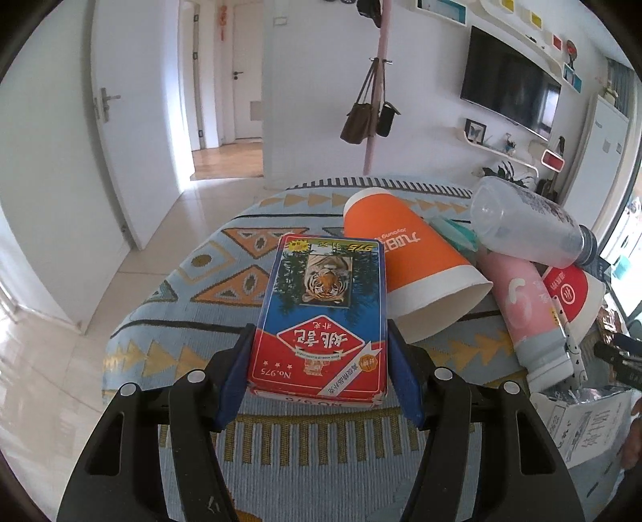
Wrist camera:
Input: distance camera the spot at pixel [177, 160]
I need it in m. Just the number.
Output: 1.65
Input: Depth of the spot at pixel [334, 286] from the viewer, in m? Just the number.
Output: 0.12
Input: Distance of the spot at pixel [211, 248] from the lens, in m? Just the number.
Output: 0.22
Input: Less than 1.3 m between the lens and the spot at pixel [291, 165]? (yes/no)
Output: no
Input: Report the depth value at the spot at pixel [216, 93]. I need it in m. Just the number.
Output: 2.23
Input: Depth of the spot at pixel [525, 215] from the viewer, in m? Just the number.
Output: 0.13
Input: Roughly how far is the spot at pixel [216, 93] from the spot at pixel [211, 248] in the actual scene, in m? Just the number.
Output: 3.10
